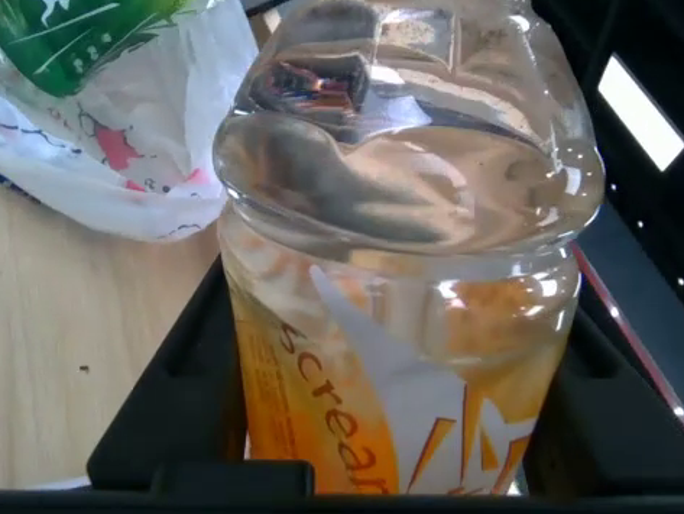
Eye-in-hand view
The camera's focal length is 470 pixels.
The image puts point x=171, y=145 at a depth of 413 mm.
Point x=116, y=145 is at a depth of 384 mm.
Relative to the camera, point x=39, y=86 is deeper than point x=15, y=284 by 69 mm.
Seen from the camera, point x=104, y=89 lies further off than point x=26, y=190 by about 139 mm.
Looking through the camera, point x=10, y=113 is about 241 mm away.
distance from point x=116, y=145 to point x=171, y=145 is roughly 46 mm
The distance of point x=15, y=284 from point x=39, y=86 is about 146 mm.
